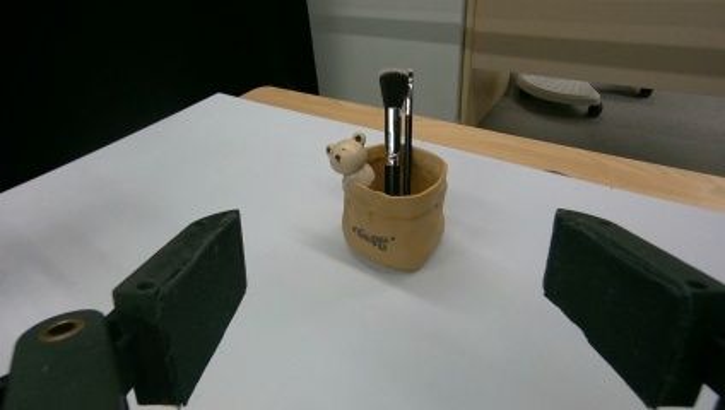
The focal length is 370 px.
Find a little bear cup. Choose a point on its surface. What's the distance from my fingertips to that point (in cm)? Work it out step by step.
Where the fingertips would meet: pixel (391, 226), depth ≈ 11.2 cm
Little bear cup: pixel (394, 226), depth ≈ 26.4 cm
Forward = object depth − fingertip depth = 26.4 − 11.2 = 15.2 cm
Right of the fingertips ≈ 1.4 cm
Down from the fingertips ≈ 0.9 cm
Straight-line distance = √(forward² + right² + down²) = √(15.2² + 1.4² + 0.9²) = 15.3 cm
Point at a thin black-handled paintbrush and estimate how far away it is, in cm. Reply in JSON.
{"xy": [394, 77], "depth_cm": 28.4}
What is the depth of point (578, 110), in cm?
178.1
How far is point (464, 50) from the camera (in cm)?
141.3
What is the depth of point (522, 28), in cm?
128.5
